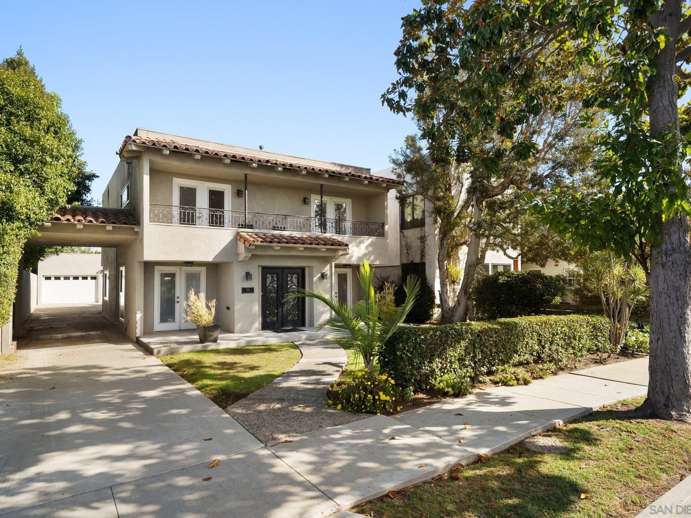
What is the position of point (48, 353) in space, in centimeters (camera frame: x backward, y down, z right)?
(-1199, 271, -848)

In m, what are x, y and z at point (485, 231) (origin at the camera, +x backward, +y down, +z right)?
(-14.28, -0.95, 4.84)

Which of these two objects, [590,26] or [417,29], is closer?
[590,26]

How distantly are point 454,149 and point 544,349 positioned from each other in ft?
16.6

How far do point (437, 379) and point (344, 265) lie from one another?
1204 cm

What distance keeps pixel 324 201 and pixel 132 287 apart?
8.27 m

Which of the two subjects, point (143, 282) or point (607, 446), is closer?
point (607, 446)

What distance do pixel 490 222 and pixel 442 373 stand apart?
8.09 metres

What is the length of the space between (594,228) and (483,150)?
4245 mm

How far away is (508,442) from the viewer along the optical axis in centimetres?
524

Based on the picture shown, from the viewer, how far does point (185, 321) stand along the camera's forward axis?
15.7 metres

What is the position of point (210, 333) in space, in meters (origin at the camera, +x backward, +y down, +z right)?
(-12.54, 2.24, -4.06)

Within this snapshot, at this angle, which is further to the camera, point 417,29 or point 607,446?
point 417,29

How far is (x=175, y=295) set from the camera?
15555mm

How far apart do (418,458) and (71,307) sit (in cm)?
3577

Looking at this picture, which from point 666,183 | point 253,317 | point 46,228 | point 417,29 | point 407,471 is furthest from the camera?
point 253,317

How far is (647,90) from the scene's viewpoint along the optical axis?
616 cm

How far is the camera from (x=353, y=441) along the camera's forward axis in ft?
17.4

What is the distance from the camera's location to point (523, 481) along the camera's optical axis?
14.0ft

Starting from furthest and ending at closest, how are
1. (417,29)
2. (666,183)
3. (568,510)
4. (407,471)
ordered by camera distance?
(417,29), (666,183), (407,471), (568,510)

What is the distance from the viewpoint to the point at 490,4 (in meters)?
6.38

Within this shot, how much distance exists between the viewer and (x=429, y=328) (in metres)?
7.70

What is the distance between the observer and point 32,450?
17.1ft
